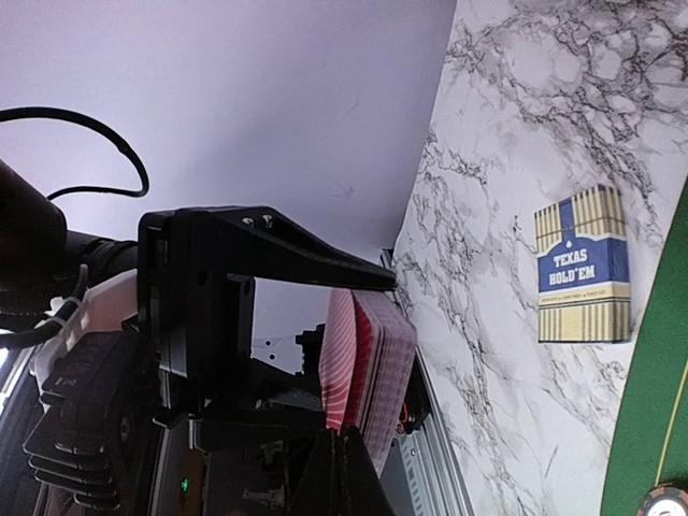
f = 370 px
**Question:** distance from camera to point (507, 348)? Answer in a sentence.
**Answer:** Along the camera's viewing axis, point (507, 348) is 27.8 cm out.

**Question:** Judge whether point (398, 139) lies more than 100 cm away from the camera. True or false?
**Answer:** false

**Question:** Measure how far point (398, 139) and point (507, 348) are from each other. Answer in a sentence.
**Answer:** The direct distance between point (398, 139) and point (507, 348) works out to 36.4 cm.

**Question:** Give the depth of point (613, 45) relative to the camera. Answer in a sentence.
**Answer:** Point (613, 45) sits 16.6 cm from the camera.

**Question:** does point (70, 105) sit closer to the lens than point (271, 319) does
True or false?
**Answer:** true

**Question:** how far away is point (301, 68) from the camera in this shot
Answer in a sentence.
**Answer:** Looking through the camera, point (301, 68) is about 46.4 cm away.

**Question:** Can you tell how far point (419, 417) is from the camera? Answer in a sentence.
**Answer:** The depth at point (419, 417) is 41.2 cm.

